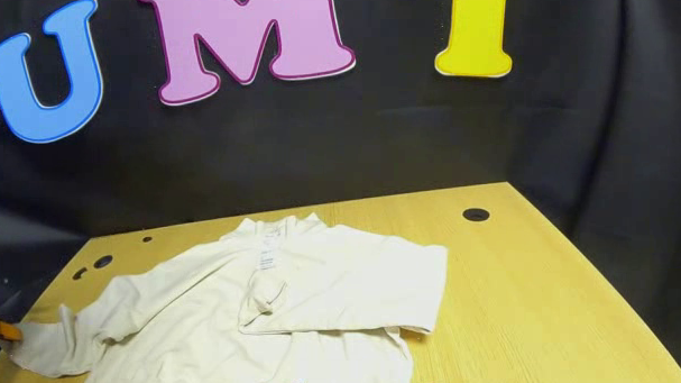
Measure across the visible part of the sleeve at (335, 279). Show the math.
Actual size ≈ 30.9 cm
Edge pixels: (251, 279), (444, 279)
Apparent size = 444 - 251 = 193 px
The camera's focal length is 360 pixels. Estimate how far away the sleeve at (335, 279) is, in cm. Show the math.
Depth = focal length × actual size / apparent size = 360 × 30.9 / 193 = 57.6 cm
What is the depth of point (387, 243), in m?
0.640
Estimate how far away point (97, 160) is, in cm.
61.9
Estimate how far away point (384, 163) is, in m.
0.753
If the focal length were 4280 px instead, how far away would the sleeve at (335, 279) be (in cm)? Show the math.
Depth = focal length × actual size / apparent size = 4280 × 30.9 / 193 = 685.2 cm
